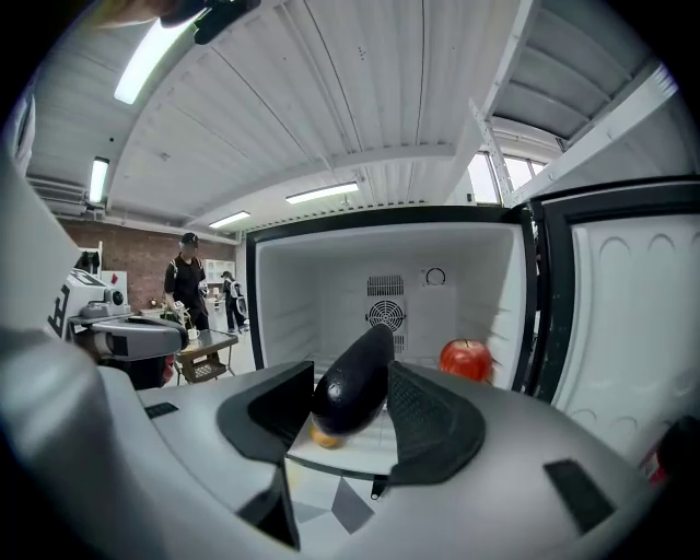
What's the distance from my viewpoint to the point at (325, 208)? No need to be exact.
The estimated depth of the point at (325, 208) from the camera is 368 centimetres.
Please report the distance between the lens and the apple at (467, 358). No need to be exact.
In this image, the depth of the apple at (467, 358) is roughly 19 centimetres.
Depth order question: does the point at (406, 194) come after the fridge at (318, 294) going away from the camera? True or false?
true
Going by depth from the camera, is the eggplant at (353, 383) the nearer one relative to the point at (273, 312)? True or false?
true
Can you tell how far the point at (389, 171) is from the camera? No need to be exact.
The point at (389, 171) sits 235 centimetres from the camera.
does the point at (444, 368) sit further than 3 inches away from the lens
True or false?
true
